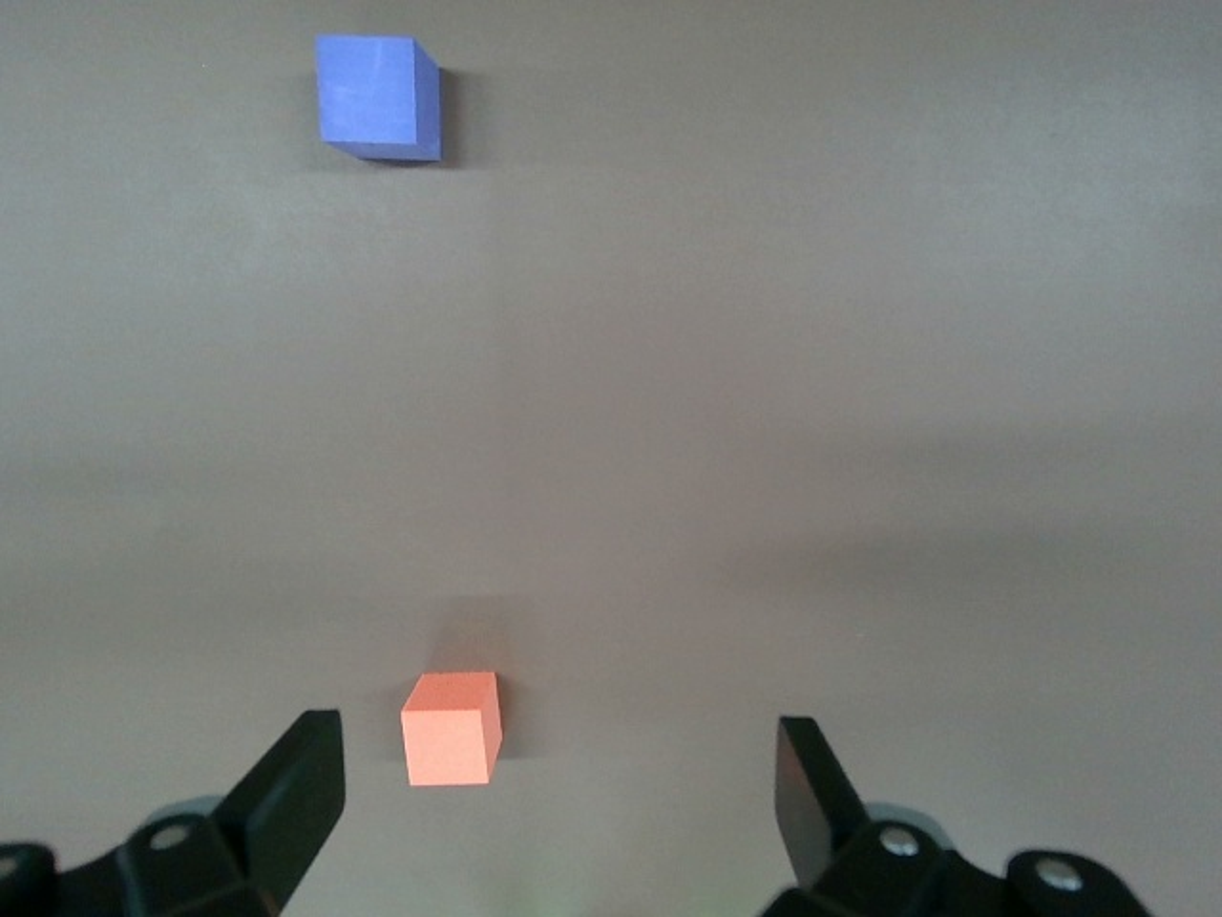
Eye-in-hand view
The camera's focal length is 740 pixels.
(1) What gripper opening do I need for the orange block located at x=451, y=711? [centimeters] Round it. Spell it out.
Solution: Eight centimetres
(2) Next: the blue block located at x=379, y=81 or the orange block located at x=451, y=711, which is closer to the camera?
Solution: The blue block
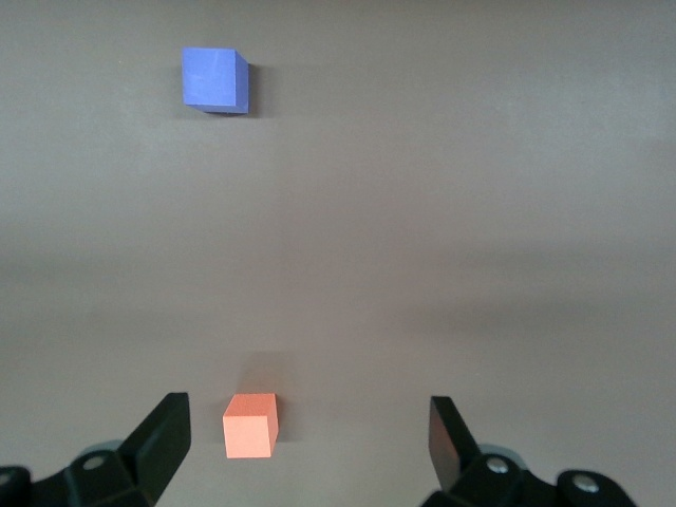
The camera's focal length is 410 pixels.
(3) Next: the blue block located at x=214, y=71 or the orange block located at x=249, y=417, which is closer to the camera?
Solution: The blue block
